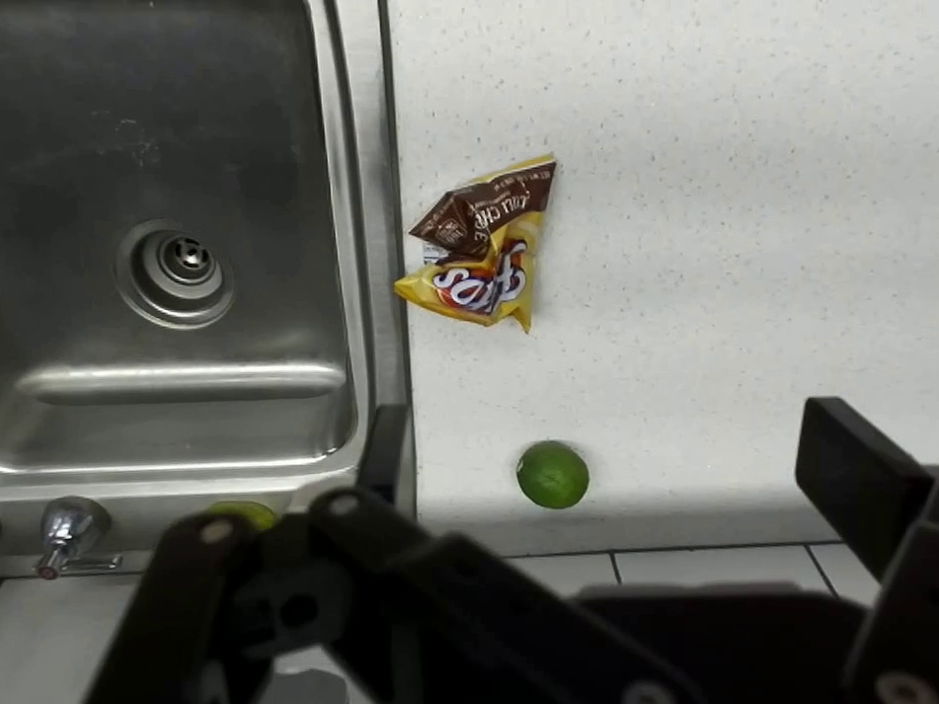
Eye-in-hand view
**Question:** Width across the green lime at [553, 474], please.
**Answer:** 2.6 in

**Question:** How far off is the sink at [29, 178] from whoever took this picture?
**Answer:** 25.2 in

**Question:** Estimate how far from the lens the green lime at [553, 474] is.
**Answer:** 25.3 in

